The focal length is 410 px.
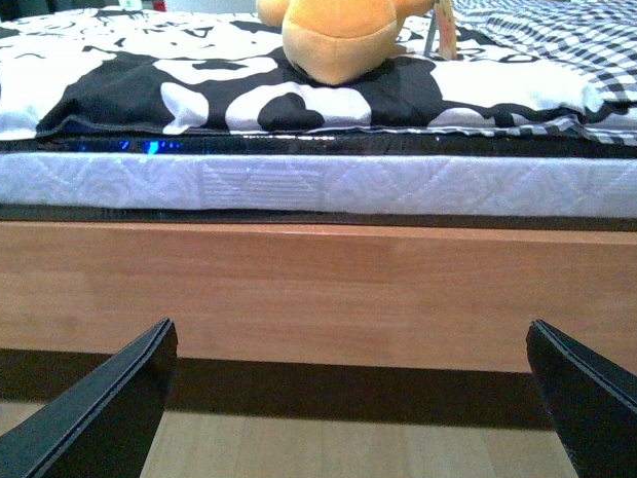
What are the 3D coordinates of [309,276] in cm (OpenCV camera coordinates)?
(-0.8, 3.3, 36.4)

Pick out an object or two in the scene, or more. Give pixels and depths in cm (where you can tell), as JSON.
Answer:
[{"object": "soft yellow-orange plush animal", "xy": [336, 28], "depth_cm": 33.8}, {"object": "black-and-white checked sheet", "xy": [560, 32]}]

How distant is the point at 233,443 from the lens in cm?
61.3

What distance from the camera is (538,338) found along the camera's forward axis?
0.314 ft

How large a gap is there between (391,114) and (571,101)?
14.7cm

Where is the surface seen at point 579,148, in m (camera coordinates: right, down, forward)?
(0.209, -0.072, 0.326)

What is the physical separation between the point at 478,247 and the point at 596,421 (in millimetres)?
277

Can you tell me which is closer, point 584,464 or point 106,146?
point 584,464

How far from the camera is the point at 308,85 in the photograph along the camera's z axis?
0.361 m

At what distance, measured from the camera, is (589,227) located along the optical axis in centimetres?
35.1

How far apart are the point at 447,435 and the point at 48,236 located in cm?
58.8

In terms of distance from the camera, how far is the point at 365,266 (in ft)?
1.172

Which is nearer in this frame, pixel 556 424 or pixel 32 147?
pixel 556 424

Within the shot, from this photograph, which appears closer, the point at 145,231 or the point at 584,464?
the point at 584,464

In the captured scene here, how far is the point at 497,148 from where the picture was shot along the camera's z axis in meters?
0.331

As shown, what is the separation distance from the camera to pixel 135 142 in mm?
337

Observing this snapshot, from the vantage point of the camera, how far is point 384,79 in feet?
1.196

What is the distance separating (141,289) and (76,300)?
2.84 inches
